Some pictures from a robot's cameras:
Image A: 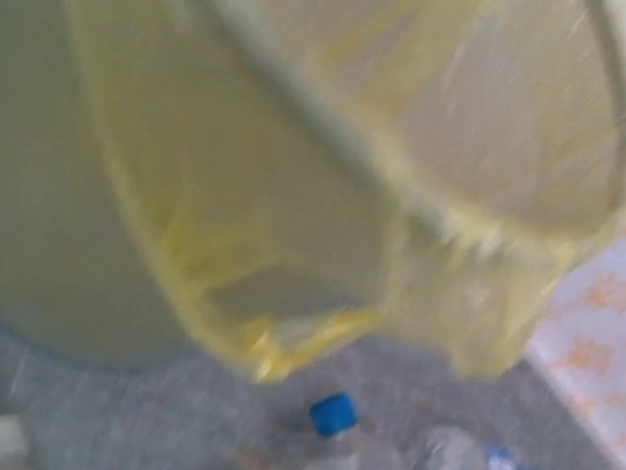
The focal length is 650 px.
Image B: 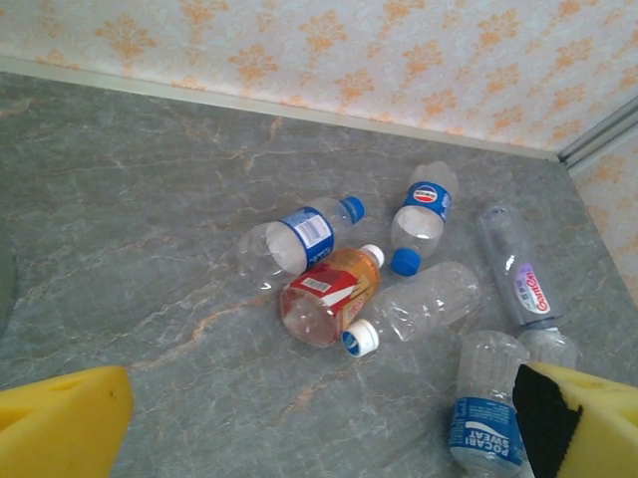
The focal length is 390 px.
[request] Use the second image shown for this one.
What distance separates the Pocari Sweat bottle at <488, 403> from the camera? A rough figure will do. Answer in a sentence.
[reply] From the lens, the Pocari Sweat bottle at <488, 403> is about 364 millimetres away.
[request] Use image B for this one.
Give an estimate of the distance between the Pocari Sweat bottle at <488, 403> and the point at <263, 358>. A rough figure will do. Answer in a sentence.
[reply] The straight-line distance between the Pocari Sweat bottle at <488, 403> and the point at <263, 358> is 215 millimetres.
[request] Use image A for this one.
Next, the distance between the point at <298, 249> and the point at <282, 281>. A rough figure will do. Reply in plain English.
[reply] Straight-line distance, the point at <298, 249> to the point at <282, 281>: 39 millimetres.
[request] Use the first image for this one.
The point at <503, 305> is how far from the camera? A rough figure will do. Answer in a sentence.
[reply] The photo places the point at <503, 305> at a depth of 187 millimetres.
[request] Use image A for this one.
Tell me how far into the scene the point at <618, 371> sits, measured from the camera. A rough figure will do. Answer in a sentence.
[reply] The photo places the point at <618, 371> at a depth of 698 millimetres.
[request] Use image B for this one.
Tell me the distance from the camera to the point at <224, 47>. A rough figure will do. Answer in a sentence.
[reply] From the lens, the point at <224, 47> is about 457 millimetres away.
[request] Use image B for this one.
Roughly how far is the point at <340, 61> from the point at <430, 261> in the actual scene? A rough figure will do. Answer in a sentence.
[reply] In the real scene, the point at <340, 61> and the point at <430, 261> are separated by 280 millimetres, point to point.
